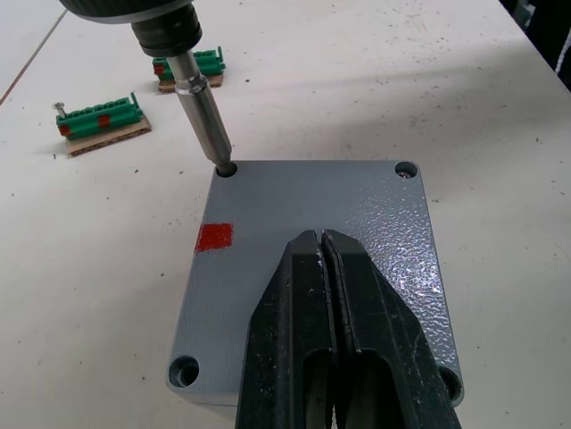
Distance of the point at <105, 373> from the lens in inches? A rough figure will do. Digits only.
5
Distance of the point at <119, 342> from the lens in inches? A rough figure will do. Digits only.
6
Distance of the point at <129, 131> from the lens in inches? A rough figure will do. Digits only.
9
Distance of the point at <462, 124> from the lens in inches? A rough figure will do. Digits only.
8
